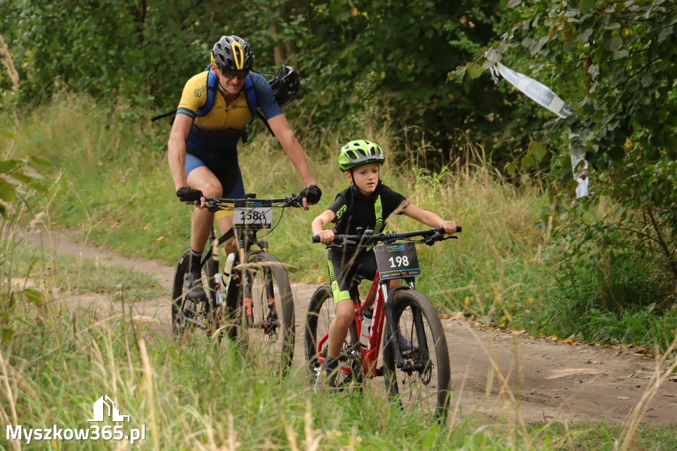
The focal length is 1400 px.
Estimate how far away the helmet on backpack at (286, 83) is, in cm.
1081.2
